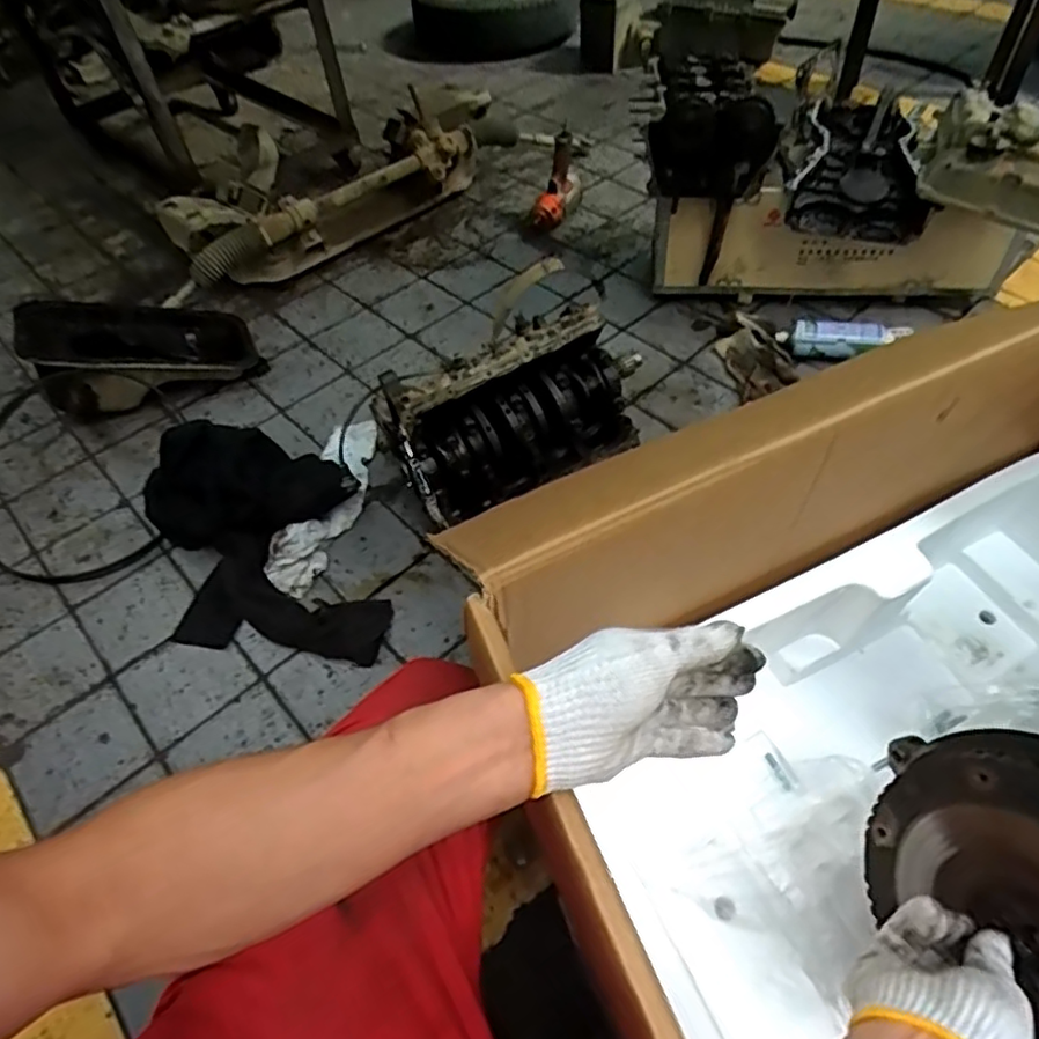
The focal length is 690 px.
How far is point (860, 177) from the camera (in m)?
1.218
